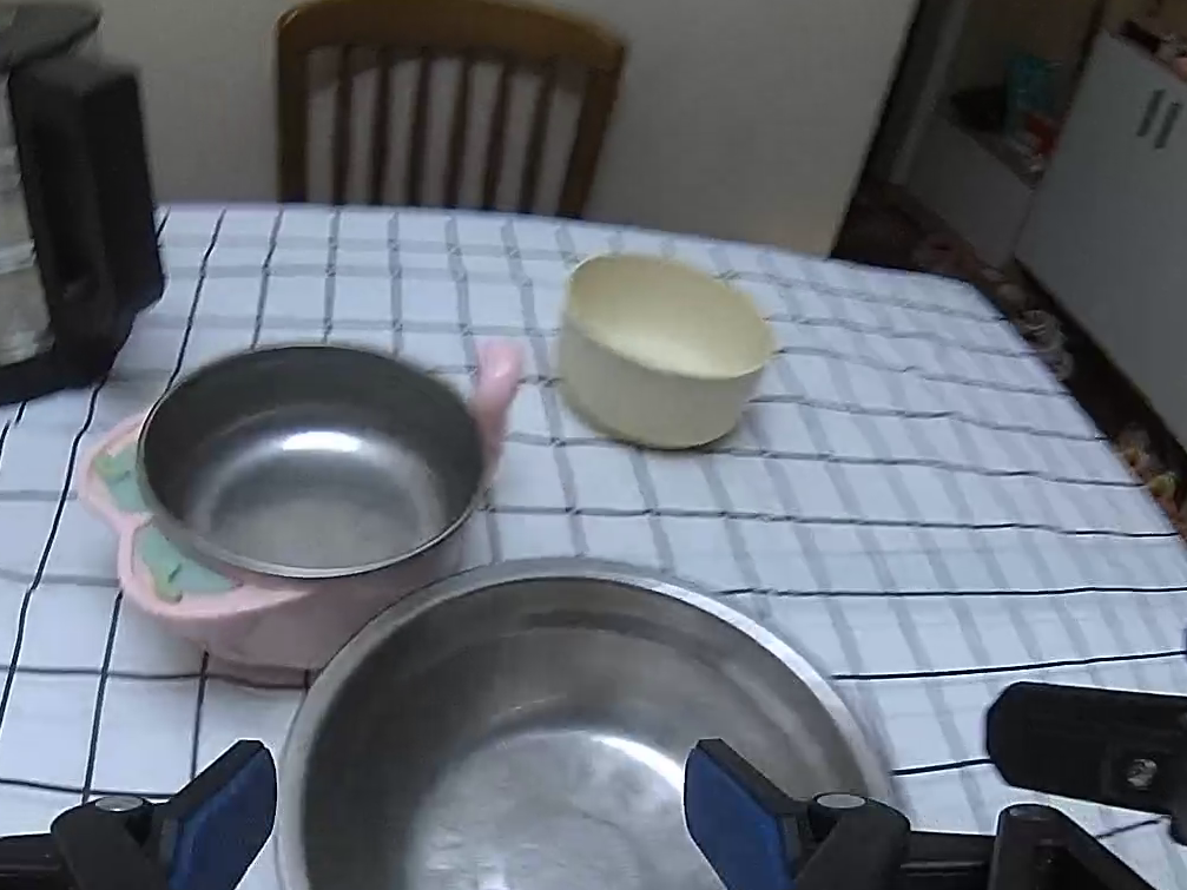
Horizontal move in the image needed to bring the matte cream bowl seen at (691, 325) to the large bowl seen at (481, 837): left.
In this shot, the vertical image direction of the large bowl seen at (481, 837) with respect to the matte cream bowl seen at (691, 325) is down.
Along the camera's depth axis, the matte cream bowl seen at (691, 325) relative to the large bowl seen at (481, 837) is farther.
